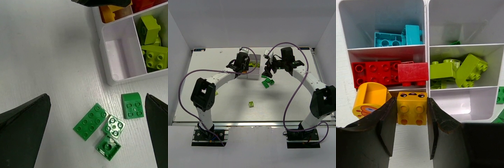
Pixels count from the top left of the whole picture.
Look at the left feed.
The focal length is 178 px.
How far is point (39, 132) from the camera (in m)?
0.13
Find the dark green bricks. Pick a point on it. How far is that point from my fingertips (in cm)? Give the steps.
Where the fingertips would meet: at (97, 98), depth: about 14.9 cm
Dark green bricks: at (91, 121), depth: about 31.6 cm
Forward = object depth - fingertip depth = 31.6 - 14.9 = 16.7 cm
Right of the fingertips: about -1.8 cm
Down from the fingertips: about 6.0 cm
Distance = sqrt(forward^2 + right^2 + down^2) = sqrt(16.7^2 + (-1.8)^2 + 6.0^2) = 17.8 cm
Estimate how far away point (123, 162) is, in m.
0.32
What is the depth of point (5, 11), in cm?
35.1
